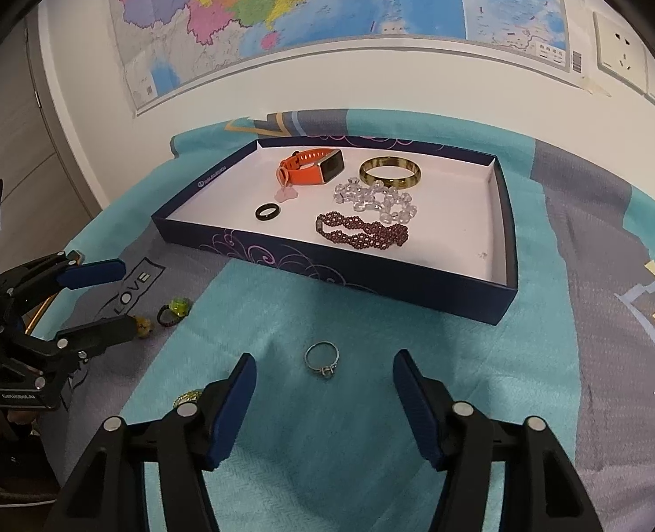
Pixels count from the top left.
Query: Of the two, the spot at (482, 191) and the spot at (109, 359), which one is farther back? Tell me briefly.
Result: The spot at (482, 191) is more distant.
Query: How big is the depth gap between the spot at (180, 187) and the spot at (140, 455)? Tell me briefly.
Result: It's 29.5 cm farther away.
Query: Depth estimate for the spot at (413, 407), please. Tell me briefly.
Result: Approximately 8.4 cm.
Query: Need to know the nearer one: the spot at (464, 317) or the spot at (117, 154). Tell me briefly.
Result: The spot at (464, 317), I think.
